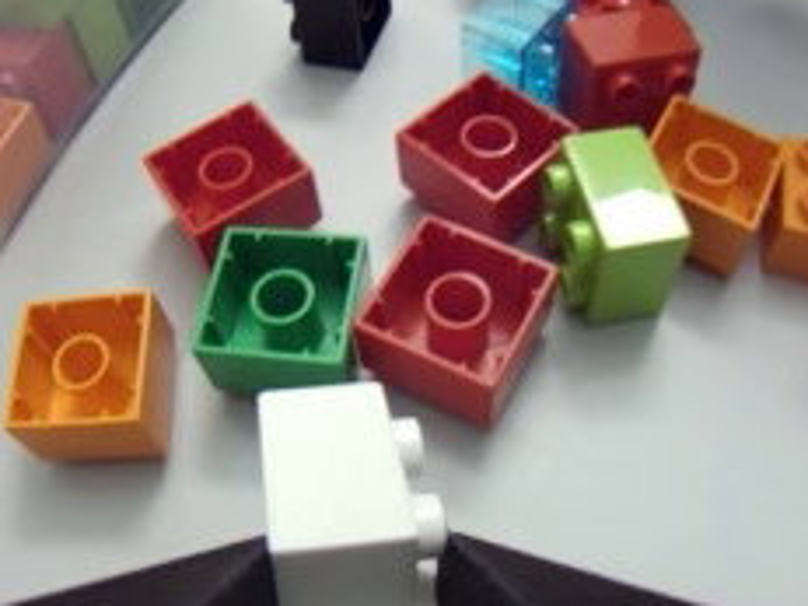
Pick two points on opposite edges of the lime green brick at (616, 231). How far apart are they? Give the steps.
True size ≈ 4.2 cm
Opposite edges: (582, 133), (644, 312)
Size in the image = √((644 − 582)² + (312 − 133)²) = 189 px
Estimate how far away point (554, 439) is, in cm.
16.5
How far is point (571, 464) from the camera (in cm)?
16.2
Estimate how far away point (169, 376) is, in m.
0.17
